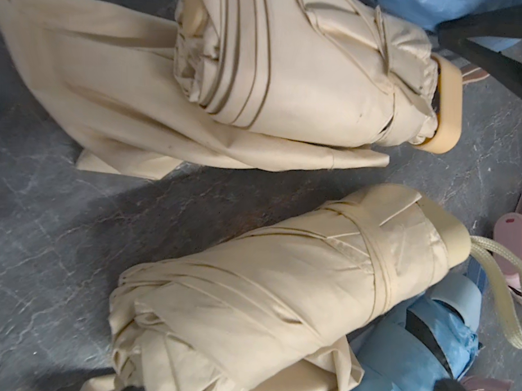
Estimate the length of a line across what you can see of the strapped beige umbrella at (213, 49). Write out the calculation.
Actual size: about 17.2 cm
Opposite edges: (13, 61), (427, 38)
Size in pixels = sqrt((427 - 13)^2 + (61 - 38)^2) = 415 px
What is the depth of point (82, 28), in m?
0.130
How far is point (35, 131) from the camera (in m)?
0.134
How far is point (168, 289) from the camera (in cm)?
12.8
